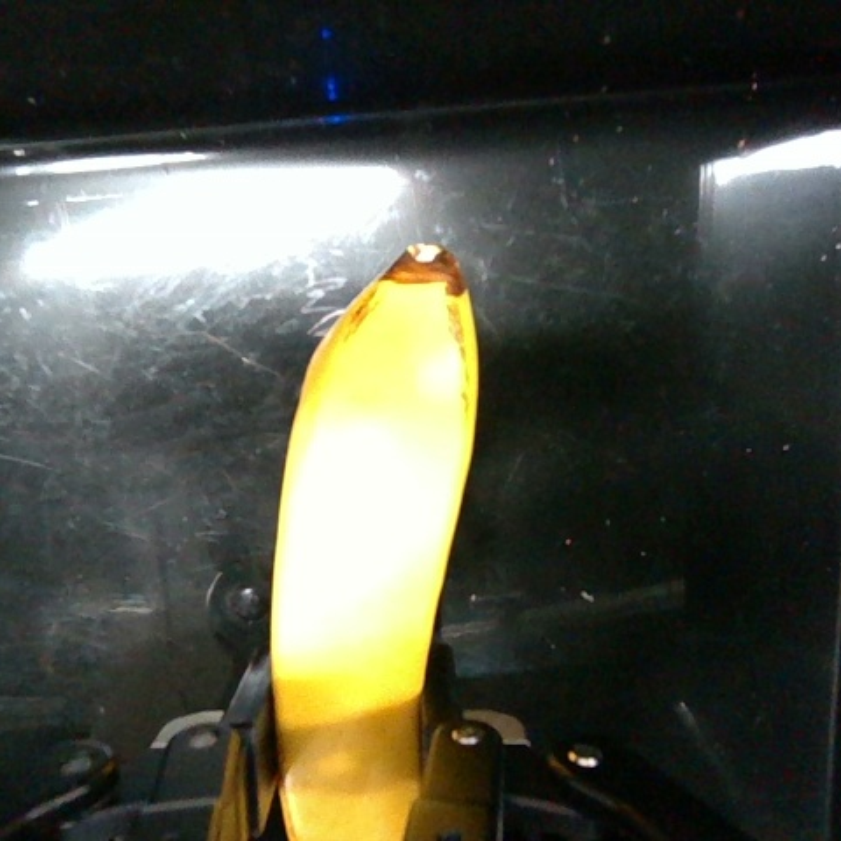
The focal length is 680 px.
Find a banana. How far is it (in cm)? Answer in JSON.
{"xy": [384, 424], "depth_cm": 12.4}
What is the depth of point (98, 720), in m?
0.174
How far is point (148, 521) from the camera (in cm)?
16.3
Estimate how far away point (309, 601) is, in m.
0.130
